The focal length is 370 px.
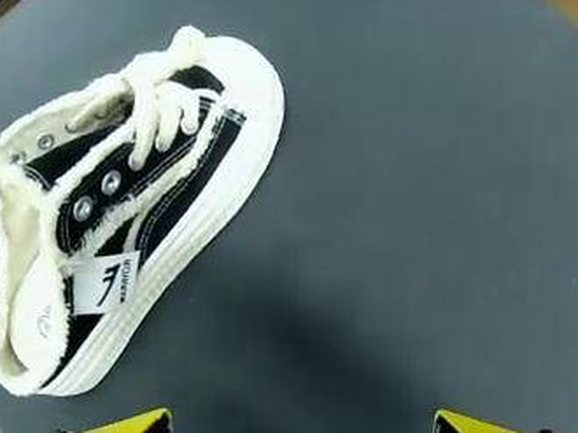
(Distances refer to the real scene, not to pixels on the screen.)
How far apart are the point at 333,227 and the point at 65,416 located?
0.216m

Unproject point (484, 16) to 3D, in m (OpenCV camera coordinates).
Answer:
(0.192, -0.212, 0.296)

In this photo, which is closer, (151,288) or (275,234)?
(151,288)

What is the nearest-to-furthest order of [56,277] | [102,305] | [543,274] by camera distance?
[56,277] → [102,305] → [543,274]

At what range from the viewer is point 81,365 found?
17.4cm

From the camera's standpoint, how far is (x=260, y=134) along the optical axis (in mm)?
215

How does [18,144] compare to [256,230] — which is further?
[256,230]

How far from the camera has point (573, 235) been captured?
20.2cm

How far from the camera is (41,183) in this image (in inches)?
4.99

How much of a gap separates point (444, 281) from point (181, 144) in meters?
0.165

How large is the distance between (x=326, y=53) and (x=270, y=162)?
4.46 inches

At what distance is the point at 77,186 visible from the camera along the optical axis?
0.133m

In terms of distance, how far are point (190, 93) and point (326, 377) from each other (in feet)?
0.551

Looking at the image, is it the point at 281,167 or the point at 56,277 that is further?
the point at 281,167

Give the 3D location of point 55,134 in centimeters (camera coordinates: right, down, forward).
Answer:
(-12.8, -5.0, 17.1)

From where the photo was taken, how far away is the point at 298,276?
0.209 metres

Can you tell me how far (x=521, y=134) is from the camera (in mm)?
237

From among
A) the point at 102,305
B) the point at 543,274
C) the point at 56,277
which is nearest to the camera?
the point at 56,277

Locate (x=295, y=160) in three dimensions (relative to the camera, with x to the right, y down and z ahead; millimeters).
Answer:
(4, -37, 239)

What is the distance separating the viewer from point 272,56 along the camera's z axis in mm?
282

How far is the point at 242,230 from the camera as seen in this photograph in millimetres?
223

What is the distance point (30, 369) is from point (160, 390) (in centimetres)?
8.0

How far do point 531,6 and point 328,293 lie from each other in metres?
0.409
